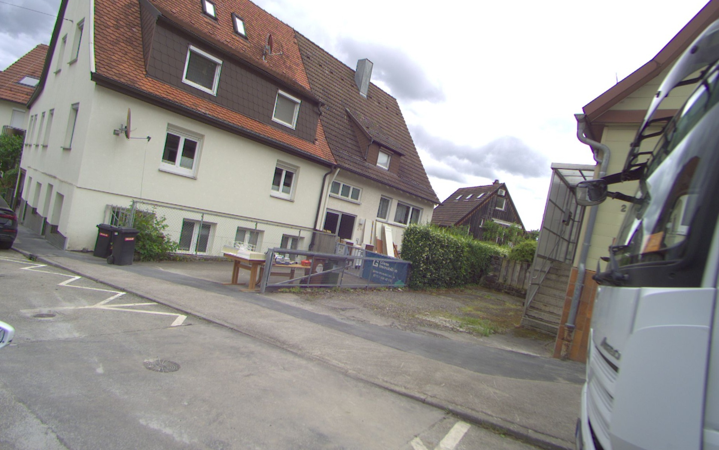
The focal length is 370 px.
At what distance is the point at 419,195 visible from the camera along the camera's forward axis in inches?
865

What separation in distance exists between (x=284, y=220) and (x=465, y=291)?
800cm

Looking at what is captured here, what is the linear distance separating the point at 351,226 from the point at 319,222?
2584 millimetres

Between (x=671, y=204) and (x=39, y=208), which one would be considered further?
(x=39, y=208)

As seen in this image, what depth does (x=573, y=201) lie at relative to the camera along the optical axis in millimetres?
12403

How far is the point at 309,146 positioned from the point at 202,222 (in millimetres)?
5460

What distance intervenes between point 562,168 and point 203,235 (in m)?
10.2

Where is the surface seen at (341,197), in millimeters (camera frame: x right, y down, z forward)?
(-971, -1760, 18106)

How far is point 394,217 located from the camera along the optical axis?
70.2ft

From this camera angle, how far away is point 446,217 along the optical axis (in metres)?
39.5

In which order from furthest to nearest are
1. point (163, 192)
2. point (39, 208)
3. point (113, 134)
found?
point (39, 208)
point (163, 192)
point (113, 134)

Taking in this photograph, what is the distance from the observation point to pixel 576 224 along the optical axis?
12.3 meters

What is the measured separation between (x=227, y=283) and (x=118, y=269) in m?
2.68

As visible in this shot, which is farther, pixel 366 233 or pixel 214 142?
pixel 366 233

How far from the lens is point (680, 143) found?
6.76 feet

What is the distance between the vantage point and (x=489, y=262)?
17.2 meters

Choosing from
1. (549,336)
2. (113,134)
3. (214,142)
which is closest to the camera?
(549,336)

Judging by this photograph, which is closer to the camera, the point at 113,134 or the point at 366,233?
the point at 113,134

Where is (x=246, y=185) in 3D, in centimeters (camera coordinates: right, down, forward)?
(-437, -181, 1409)

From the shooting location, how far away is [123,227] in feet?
30.9

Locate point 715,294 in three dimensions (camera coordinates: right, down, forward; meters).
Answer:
(1.04, 0.17, 1.08)

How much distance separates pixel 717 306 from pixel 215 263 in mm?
11520

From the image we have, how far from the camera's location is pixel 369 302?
9.38 m
